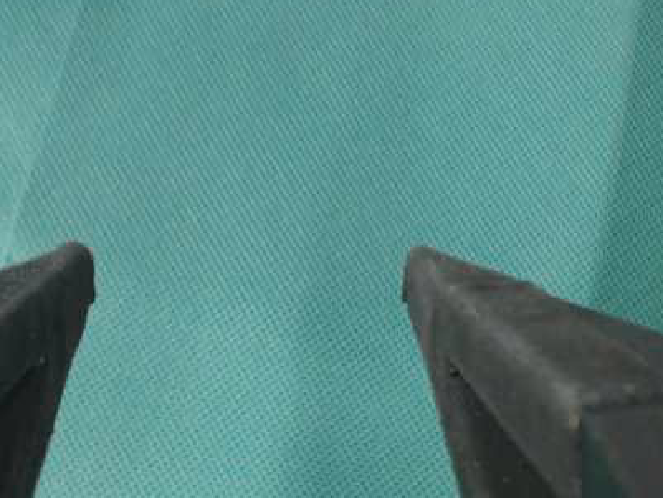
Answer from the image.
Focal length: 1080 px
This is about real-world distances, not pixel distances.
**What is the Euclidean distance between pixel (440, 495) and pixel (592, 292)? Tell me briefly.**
2.2 in

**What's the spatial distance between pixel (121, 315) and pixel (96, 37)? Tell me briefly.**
Somewhere around 2.5 in.

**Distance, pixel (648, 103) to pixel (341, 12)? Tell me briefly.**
I'd say 2.9 in.

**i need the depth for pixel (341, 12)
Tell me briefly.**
Approximately 9.7 in.

